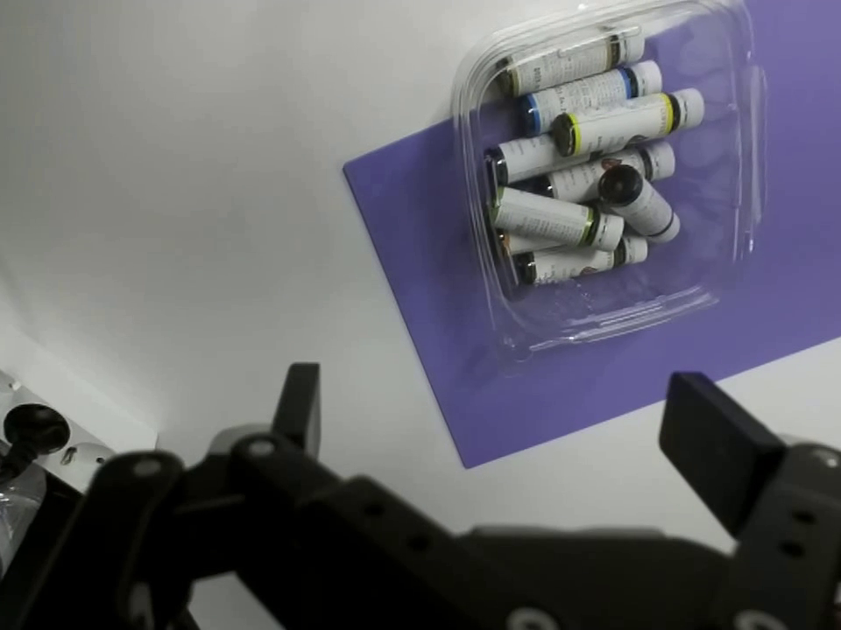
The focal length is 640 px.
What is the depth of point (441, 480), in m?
0.507
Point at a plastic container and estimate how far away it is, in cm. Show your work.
Position in the image: (689, 33)
Endpoints: (468, 202), (762, 129)
Apparent span = √((762 - 468)² + (202 - 129)²) = 303 px
Physical span ≈ 19.0 cm
Depth = focal length × physical span / apparent span = 640 × 19.0 / 303 = 40.1 cm
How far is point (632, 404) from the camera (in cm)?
49.1
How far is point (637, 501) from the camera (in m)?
0.537
